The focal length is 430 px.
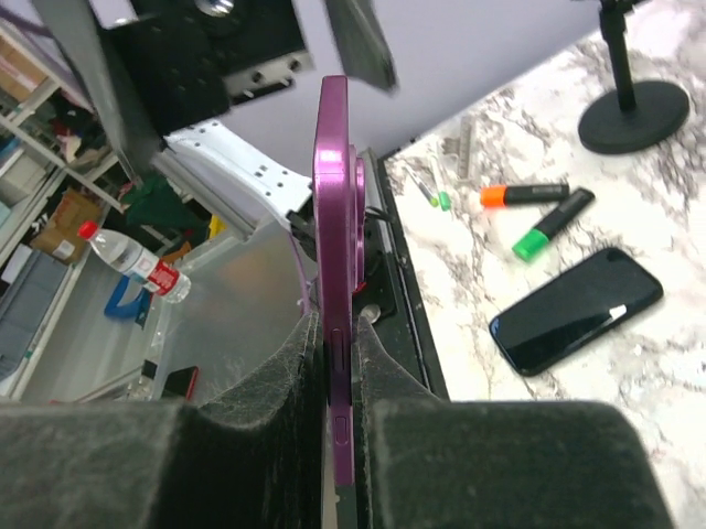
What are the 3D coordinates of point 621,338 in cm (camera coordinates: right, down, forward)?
(23.8, 6.4, 38.5)

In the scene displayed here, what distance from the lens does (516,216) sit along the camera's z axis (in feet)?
1.75

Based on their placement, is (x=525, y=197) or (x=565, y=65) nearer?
(x=525, y=197)

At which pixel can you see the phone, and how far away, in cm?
(334, 220), 9.5 cm

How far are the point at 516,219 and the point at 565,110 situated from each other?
0.620 ft

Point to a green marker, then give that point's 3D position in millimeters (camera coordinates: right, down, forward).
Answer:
[546, 234], at (211, -37, 478)

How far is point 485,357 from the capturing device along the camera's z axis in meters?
0.45

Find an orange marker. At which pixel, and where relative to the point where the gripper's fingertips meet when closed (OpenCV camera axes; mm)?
(524, 195), offset (211, -107, 376)

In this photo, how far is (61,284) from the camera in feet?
6.79

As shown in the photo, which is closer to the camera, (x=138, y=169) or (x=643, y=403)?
(x=138, y=169)

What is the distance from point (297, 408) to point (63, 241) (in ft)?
8.33

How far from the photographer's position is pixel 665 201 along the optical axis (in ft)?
1.43

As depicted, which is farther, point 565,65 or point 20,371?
point 20,371

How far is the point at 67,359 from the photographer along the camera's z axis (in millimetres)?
2348

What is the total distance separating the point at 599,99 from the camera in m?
0.54

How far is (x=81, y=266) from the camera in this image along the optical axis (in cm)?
220.2

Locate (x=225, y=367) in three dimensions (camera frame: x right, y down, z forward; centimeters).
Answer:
(-20.8, 15.9, 68.5)

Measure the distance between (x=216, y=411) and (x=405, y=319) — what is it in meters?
0.48

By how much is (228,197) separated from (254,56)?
0.66m

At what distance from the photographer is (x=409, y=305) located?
0.55 meters
